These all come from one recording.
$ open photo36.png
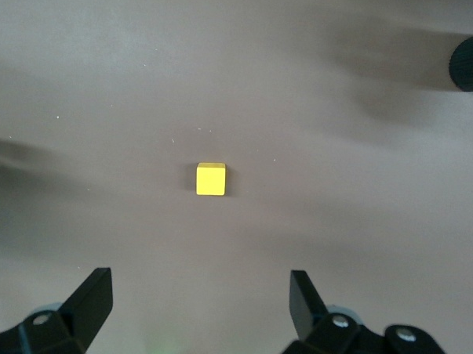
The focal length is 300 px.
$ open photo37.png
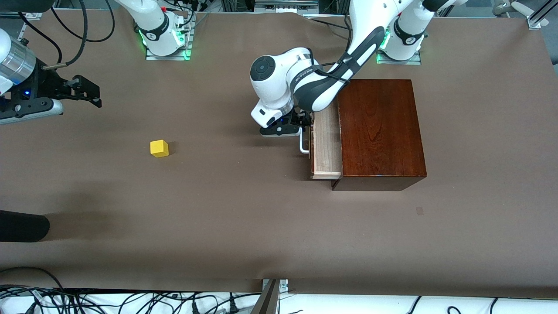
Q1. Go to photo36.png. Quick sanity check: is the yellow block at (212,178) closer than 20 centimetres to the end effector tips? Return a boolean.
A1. false

